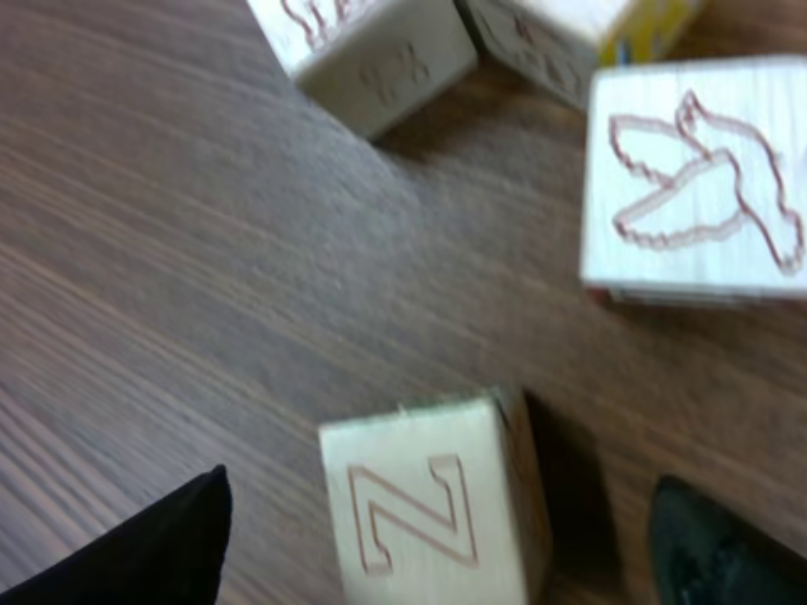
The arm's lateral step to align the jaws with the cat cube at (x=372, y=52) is 1.2 cm left.
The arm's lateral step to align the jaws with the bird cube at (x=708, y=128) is 3.5 cm right.
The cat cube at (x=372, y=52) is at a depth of 9.5 cm.
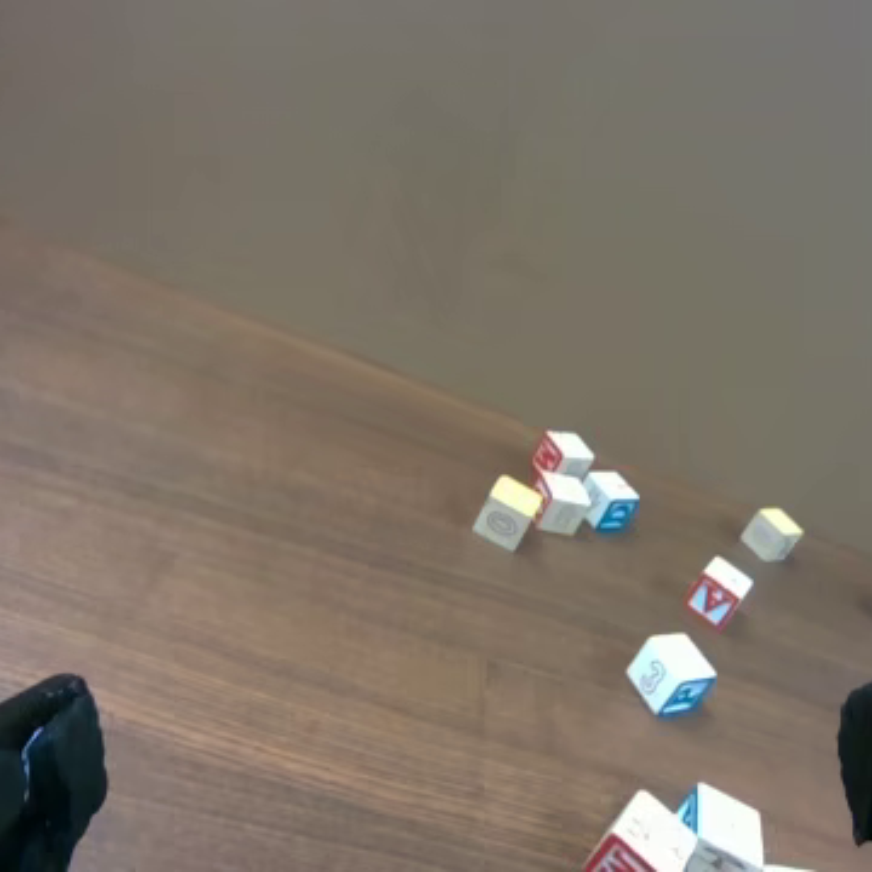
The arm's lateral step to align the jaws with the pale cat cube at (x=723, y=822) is 10.2 cm right.
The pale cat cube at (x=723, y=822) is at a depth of 33.7 cm.
